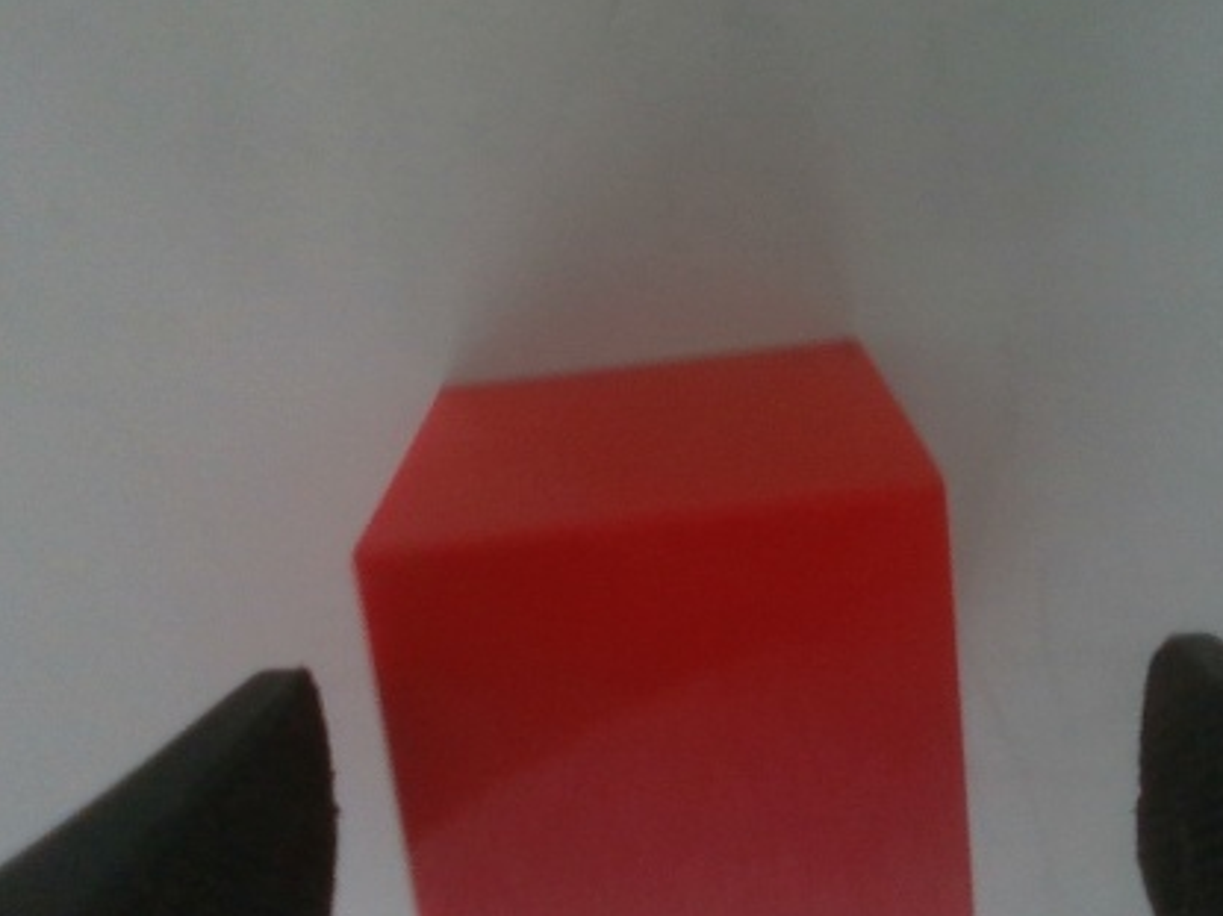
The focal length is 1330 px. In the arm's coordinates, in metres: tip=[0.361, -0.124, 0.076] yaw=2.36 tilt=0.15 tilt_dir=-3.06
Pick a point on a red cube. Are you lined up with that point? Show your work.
Red cube: pixel (658, 637)
Spot straight below the gripper: (747, 766)
Gap right in the image ≈ -0.008 m
Gap up in the image ≈ 0.013 m
Image right, in the arm's axes = (cos(yaw), sin(yaw)) = (cos(2.36), sin(2.36)) = (-0.710, 0.704)
Image up, in the arm's axes = (-sin(yaw), cos(yaw)) = (-0.704, -0.710)
Move = gap right · image right + gap up · image up = -0.008 · (-0.710, 0.704) + 0.013 · (-0.704, -0.710) = (-0.003, -0.015) m
Target = tip + move = (0.361, -0.124) + (-0.003, -0.015) = (0.358, -0.139) m
Distance to move = √((-0.003)² + (-0.015)²) = 0.015 m
Lined up (within 0.02 m)? 0.015 < 0.02, so yes
